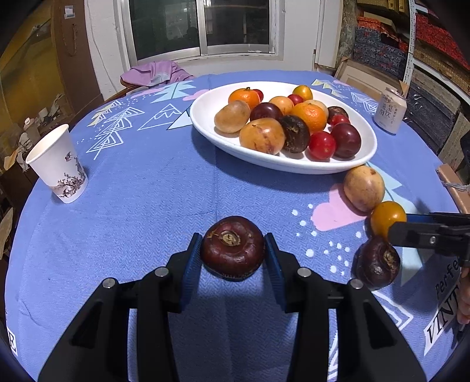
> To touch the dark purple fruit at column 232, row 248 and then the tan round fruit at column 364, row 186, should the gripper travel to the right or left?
right
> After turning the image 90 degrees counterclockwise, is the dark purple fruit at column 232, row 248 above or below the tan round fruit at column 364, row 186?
below
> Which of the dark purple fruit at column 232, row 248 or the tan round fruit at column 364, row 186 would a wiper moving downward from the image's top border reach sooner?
the tan round fruit
